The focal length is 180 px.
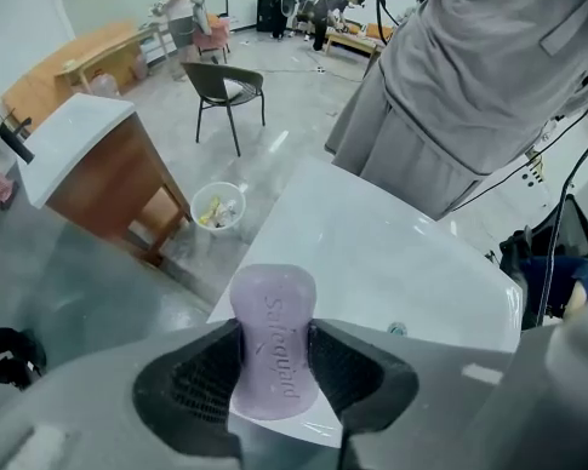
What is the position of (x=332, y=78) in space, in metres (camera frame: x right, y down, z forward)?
(0.603, -2.214, 2.103)

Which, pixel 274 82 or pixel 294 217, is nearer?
pixel 294 217

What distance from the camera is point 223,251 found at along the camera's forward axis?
101.9 cm

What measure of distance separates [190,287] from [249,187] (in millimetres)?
752

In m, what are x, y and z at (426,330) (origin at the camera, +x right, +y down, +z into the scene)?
(0.327, 0.232, 0.375)

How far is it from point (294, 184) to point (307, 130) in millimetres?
1516

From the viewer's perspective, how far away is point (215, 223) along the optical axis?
0.874 metres

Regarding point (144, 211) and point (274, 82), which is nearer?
point (144, 211)

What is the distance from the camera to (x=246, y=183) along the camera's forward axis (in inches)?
48.02

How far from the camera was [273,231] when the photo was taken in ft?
0.865

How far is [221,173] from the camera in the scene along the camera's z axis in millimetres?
1216

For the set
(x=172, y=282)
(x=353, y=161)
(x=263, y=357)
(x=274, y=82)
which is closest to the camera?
(x=263, y=357)

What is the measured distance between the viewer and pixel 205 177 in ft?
3.881

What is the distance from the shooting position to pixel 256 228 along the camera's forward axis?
1.114 m

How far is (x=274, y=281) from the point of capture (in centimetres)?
9.5

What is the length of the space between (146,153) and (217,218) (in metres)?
0.455

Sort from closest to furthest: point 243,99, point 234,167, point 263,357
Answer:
point 263,357 → point 243,99 → point 234,167

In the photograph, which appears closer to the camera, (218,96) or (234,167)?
(218,96)

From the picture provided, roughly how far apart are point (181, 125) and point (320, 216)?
1800 mm

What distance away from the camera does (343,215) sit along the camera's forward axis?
29.7 cm

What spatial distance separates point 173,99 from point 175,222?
169.2cm

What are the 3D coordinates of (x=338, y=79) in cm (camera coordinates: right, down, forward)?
(69.3, -221.0, 211.7)

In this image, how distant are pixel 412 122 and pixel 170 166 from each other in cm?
150.5
